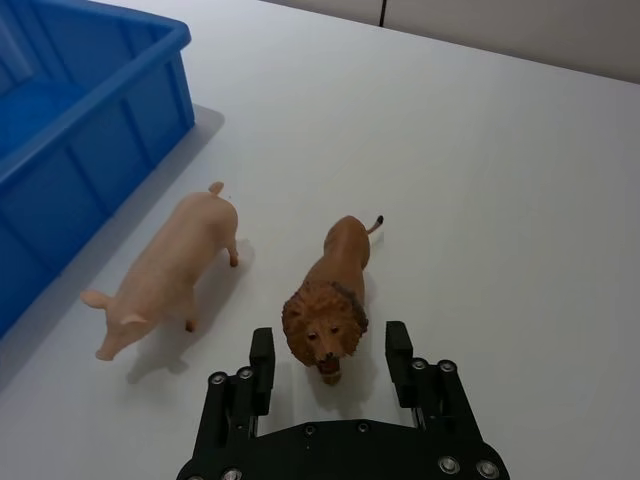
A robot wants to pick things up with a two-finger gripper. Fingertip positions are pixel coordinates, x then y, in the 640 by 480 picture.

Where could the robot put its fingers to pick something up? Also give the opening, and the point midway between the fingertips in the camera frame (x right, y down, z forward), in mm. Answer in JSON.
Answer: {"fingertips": [[93, 313], [261, 244]], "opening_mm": 88, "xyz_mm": [-70, 19, 202]}

